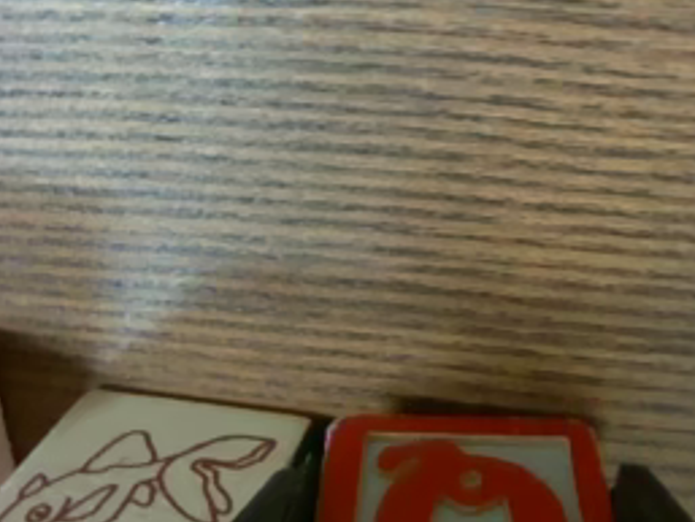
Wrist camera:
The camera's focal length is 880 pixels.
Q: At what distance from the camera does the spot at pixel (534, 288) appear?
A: Approx. 9.3 centimeters.
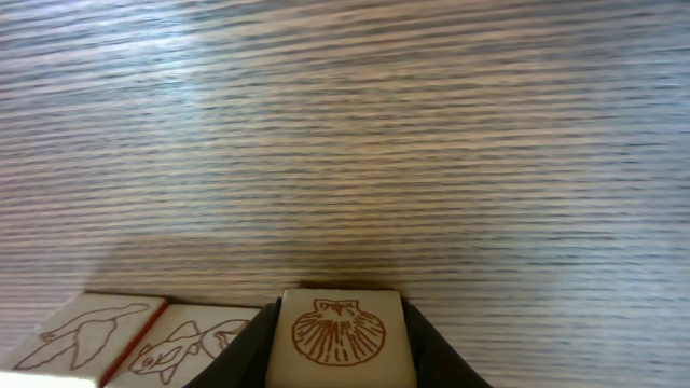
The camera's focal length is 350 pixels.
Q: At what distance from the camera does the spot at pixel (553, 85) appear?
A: Approx. 6.9 centimeters.
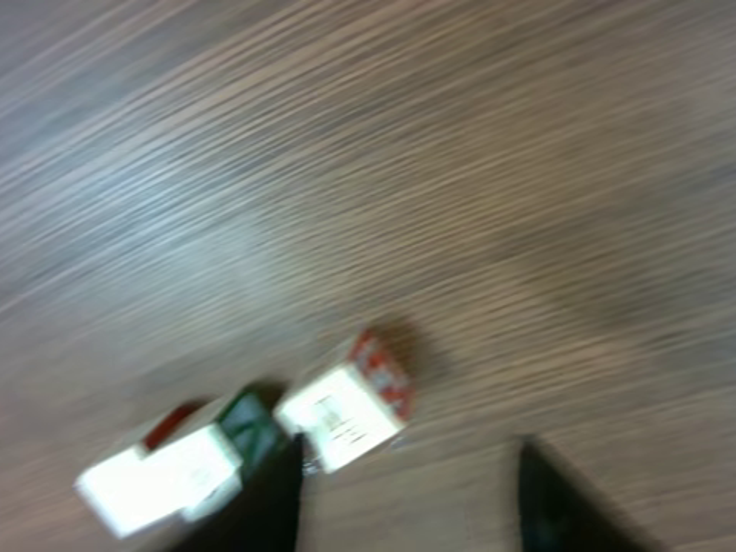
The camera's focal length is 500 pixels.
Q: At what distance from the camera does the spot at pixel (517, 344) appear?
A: Approx. 17.4 centimeters.
